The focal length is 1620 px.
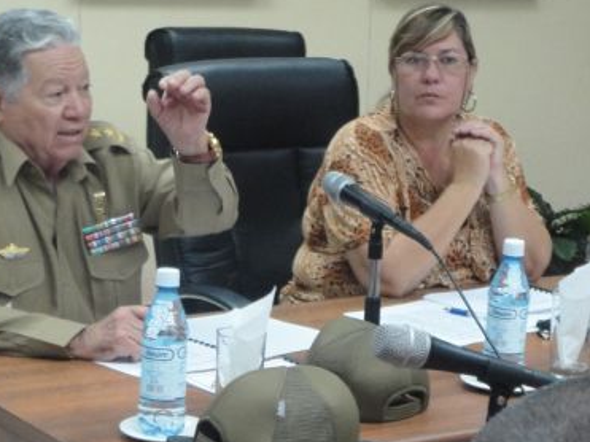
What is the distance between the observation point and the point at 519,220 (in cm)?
335

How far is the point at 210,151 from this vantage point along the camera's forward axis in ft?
10.4

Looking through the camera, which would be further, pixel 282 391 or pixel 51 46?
pixel 51 46

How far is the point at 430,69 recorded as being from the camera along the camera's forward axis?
3299 millimetres

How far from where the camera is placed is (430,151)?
3.37 metres

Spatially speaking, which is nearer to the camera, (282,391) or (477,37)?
(282,391)

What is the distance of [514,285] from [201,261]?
983 millimetres

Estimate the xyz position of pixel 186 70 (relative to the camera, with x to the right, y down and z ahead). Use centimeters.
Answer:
(-22, -31, 334)

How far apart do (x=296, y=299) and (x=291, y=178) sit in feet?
1.40

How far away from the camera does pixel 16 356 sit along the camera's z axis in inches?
104

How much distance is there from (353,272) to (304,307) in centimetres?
27

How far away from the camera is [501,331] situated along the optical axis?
8.78 feet

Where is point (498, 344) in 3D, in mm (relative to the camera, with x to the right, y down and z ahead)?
(335, 203, 2675)

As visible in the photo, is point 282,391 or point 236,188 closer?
point 282,391

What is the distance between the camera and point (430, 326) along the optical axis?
2816 millimetres

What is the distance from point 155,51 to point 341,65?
1.45ft

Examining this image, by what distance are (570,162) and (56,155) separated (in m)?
3.40

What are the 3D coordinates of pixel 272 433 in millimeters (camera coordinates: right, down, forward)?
(-26, 245, 1869)

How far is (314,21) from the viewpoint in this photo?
17.4ft

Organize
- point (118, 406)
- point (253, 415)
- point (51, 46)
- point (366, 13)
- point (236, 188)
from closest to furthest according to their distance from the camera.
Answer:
point (253, 415)
point (118, 406)
point (51, 46)
point (236, 188)
point (366, 13)

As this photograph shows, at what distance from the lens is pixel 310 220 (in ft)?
10.8

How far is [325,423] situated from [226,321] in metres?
0.65

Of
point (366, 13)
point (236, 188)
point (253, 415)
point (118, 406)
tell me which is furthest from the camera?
point (366, 13)
